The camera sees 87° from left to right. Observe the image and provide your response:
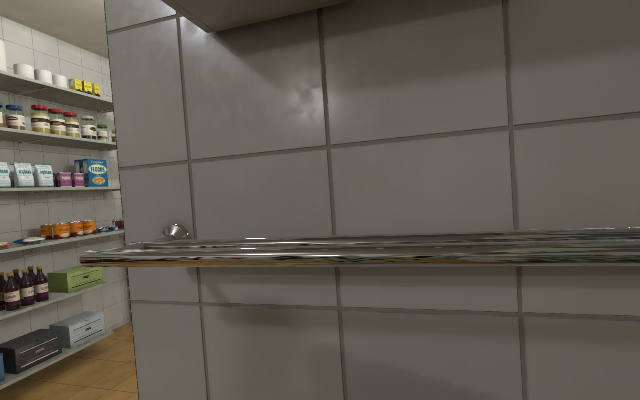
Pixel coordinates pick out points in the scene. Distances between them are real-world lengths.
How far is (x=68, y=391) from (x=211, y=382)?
8.028 feet

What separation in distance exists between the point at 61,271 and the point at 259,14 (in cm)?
296.9

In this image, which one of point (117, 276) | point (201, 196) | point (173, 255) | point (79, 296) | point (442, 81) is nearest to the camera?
point (173, 255)

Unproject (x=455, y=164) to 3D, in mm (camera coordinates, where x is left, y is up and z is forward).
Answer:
(-150, 39, 374)

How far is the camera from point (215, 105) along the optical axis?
454 millimetres

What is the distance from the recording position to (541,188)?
0.352 meters

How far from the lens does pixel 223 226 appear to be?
45.9 centimetres

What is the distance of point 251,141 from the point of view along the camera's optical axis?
442mm

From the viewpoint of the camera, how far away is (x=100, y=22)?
2.637m

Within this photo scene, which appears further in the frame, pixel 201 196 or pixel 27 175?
pixel 27 175

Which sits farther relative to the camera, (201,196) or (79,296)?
(79,296)

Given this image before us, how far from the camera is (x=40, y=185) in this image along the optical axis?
7.718 feet

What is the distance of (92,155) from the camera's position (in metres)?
3.085

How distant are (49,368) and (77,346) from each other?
0.248 m

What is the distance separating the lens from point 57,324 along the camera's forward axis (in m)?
2.543

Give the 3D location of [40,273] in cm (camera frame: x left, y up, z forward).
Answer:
(192.1, -50.5, 232.6)

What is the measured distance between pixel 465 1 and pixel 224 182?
35.5 cm

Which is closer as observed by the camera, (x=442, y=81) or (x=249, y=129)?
(x=442, y=81)

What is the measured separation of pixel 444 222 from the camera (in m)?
0.381

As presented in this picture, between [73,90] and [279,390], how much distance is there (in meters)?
3.000

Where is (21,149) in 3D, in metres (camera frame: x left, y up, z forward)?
(2.230, 0.377, 2.528)

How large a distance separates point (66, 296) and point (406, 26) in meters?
2.947

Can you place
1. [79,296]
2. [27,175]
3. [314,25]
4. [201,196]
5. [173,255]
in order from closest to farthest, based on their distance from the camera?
[173,255], [314,25], [201,196], [27,175], [79,296]
